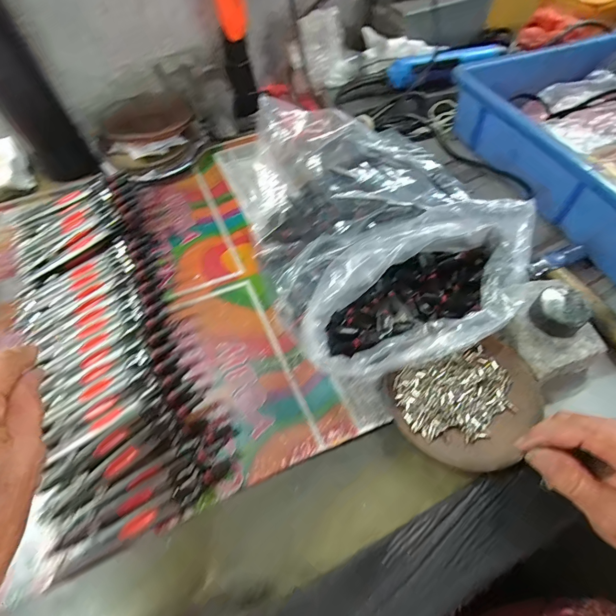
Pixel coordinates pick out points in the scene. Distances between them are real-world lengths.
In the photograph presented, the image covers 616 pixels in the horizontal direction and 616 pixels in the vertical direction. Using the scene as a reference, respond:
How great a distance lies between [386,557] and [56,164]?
53.9 centimetres

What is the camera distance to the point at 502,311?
1.013 ft

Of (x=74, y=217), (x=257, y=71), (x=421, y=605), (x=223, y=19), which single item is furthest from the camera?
(x=257, y=71)

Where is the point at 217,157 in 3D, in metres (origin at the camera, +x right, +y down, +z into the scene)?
(-0.119, -0.197, 0.490)

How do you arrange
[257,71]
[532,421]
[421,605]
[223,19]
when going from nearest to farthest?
[421,605] → [532,421] → [223,19] → [257,71]

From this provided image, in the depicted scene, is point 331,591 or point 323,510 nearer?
point 331,591

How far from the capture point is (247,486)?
0.883ft

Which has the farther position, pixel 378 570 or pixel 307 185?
pixel 307 185

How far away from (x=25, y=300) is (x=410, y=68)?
0.510 metres

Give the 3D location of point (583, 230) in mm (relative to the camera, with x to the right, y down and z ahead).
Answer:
(267, -75, 362)

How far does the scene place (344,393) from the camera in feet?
1.003

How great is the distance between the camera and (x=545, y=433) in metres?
0.237

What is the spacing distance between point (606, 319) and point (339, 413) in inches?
9.85

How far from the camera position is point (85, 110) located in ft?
1.546

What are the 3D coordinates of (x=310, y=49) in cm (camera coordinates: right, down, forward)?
(0.3, -33.5, 48.4)

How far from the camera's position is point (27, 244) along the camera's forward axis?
0.393 metres

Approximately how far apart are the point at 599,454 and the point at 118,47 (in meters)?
0.615

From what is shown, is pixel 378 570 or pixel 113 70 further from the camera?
pixel 113 70

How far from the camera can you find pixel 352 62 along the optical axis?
0.522 m

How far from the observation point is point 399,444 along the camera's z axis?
284mm

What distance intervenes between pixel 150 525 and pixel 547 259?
1.352 feet

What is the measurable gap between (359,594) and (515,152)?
0.430 metres

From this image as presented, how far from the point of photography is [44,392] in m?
0.299
